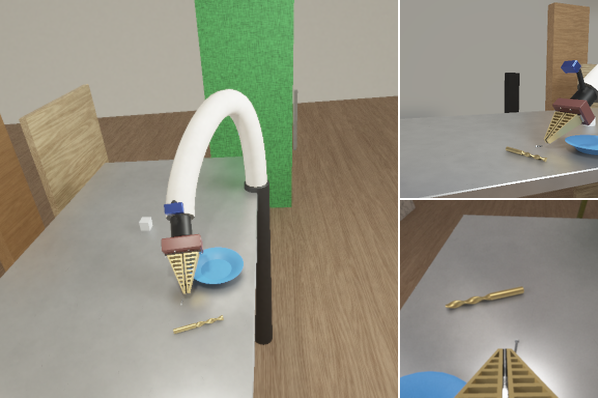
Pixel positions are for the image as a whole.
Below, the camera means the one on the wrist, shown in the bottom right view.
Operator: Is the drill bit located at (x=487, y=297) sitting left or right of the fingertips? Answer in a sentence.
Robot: Relative to the end effector, the drill bit located at (x=487, y=297) falls on the left.
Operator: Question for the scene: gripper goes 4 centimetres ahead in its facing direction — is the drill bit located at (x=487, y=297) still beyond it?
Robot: yes
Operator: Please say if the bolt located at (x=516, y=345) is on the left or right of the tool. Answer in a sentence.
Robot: To center on the bolt located at (x=516, y=345), the arm must translate right.
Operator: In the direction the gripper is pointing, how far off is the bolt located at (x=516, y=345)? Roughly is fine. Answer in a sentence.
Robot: The bolt located at (x=516, y=345) lies ahead of the gripper tips, along the gripper axis, by 0.02 metres.
